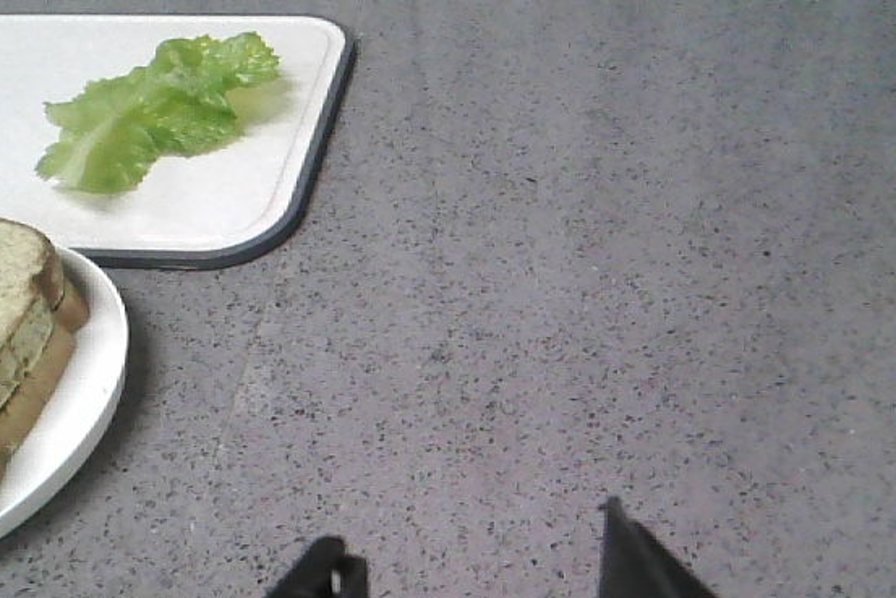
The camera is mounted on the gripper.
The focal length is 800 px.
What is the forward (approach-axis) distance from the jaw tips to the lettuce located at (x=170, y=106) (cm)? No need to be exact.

37 cm

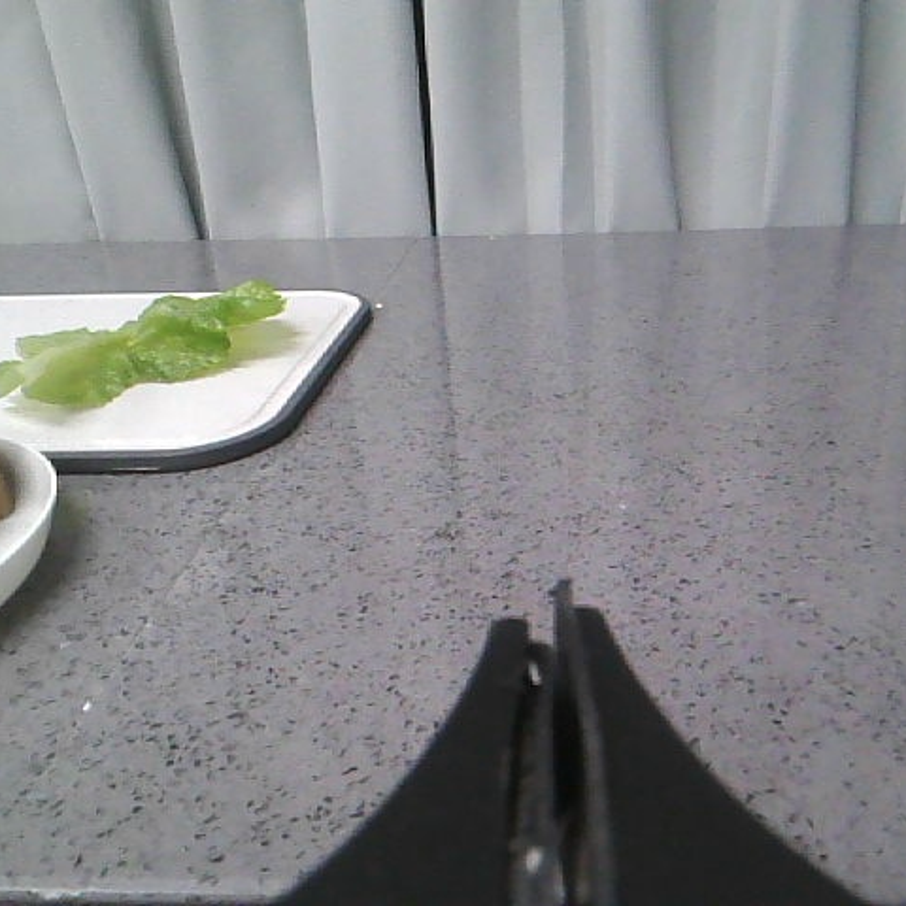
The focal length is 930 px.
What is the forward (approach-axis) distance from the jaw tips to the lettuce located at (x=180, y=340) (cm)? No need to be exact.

35 cm

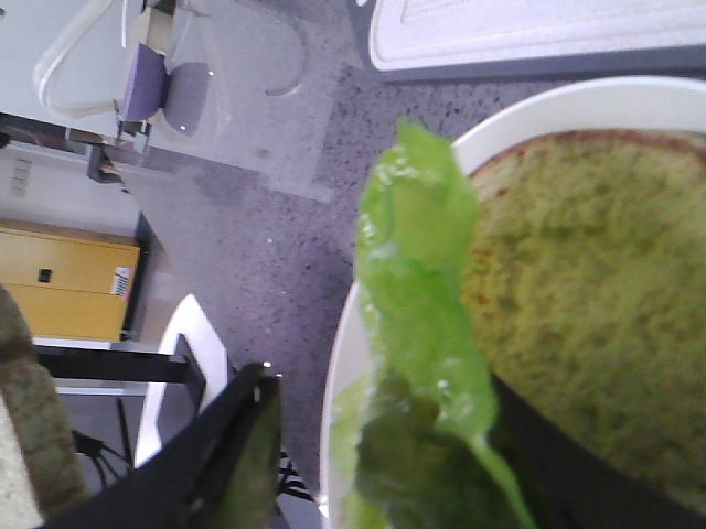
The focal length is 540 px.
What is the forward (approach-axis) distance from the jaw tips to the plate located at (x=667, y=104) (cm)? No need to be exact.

2 cm

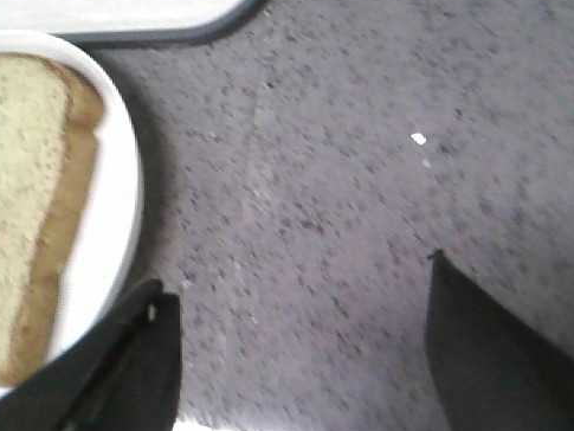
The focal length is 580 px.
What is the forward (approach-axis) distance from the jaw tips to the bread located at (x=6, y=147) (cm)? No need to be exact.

15 cm

